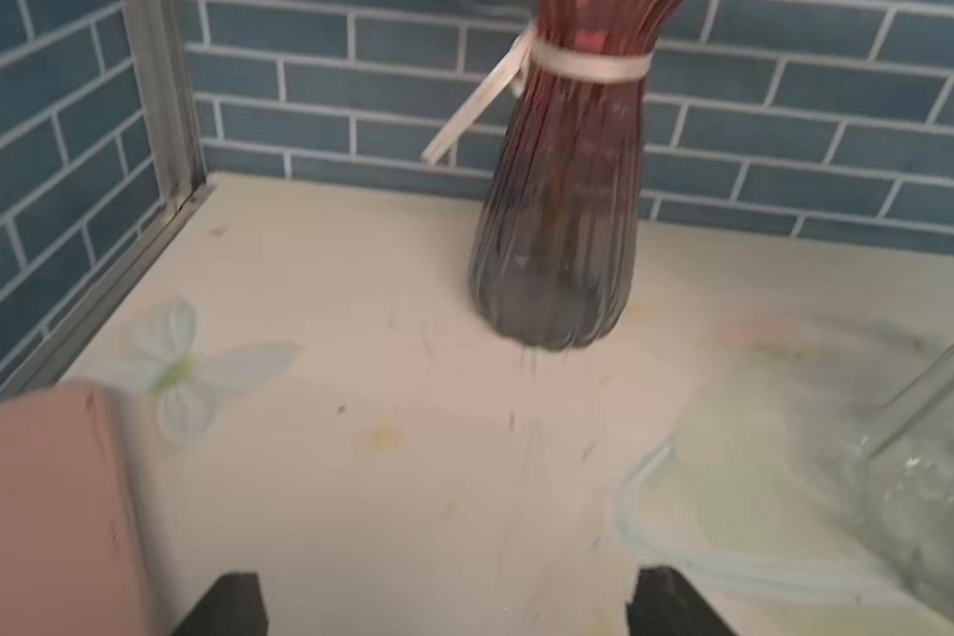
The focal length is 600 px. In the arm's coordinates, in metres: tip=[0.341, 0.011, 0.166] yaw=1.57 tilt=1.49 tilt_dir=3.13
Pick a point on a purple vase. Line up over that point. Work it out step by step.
Purple vase: at (573, 169)
Where the gripper would land: below the image
Offset right in the image ≈ 0.073 m
Offset up in the image ≈ 0.239 m
Image right, in the arm's axes = (cos(yaw), sin(yaw)) = (cos(1.57), sin(1.57)) = (0.001, 1.000)
Image up, in the arm's axes = (-sin(yaw), cos(yaw)) = (-1.000, 0.001)
Move = offset right * image right + offset up * image up = 0.073 * (0.001, 1.000) + 0.239 * (-1.000, 0.001) = (-0.239, 0.073) m
Target = tip + move = (0.341, 0.011) + (-0.239, 0.073) = (0.102, 0.084) m
Distance to move = sqrt((-0.239)^2 + 0.073^2) = 0.250 m
Lined up to begin with (within 0.02 m)? 0.250 >= 0.02, so no
